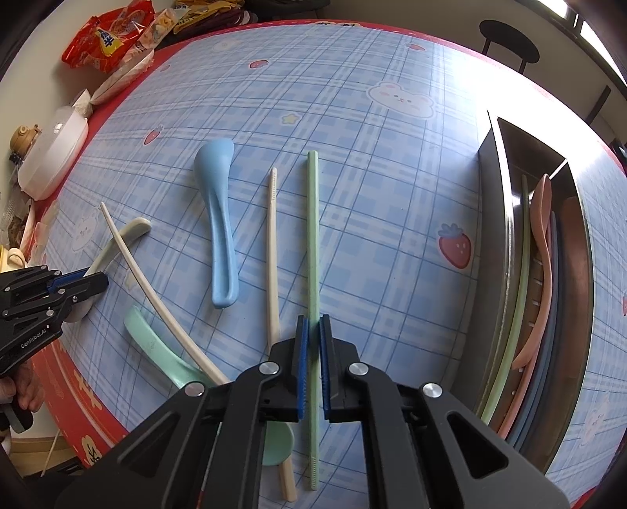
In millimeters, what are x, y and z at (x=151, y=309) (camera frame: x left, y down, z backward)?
(118, 37, -147)

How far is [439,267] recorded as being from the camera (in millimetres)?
132

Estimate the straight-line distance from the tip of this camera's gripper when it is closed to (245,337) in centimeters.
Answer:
4.2

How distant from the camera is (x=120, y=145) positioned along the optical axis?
0.22m

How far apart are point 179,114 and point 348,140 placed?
209 mm

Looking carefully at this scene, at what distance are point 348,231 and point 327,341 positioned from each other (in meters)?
0.07

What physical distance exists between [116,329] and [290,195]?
18.0 centimetres

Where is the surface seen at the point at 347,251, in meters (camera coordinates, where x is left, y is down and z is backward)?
(-0.021, -0.005, -0.142)

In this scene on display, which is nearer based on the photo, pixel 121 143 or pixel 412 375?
pixel 412 375

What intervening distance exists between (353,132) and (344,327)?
0.480 ft

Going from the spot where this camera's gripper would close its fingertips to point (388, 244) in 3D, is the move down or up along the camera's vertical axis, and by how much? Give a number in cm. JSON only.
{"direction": "up", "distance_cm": 4.6}

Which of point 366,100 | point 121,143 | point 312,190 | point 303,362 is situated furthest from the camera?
point 121,143

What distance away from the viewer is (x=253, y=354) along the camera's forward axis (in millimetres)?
130

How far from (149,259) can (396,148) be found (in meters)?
0.21

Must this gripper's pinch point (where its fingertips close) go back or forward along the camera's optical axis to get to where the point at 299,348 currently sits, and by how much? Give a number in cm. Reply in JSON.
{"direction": "back", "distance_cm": 3.8}

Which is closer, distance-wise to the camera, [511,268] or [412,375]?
[511,268]

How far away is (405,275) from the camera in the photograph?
134 millimetres

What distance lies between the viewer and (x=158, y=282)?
0.499ft

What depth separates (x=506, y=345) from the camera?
76mm

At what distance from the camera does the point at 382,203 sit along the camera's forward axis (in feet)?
0.49

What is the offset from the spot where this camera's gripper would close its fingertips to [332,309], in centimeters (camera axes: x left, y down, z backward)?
(-1.1, -0.9, -0.4)

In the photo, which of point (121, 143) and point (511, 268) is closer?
point (511, 268)

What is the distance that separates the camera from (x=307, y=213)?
15.3cm

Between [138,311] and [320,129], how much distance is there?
197 millimetres

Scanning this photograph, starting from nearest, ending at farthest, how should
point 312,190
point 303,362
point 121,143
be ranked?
point 303,362, point 312,190, point 121,143

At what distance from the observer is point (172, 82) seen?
0.26m

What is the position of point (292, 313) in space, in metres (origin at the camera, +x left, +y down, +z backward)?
(0.011, 0.030, -0.135)
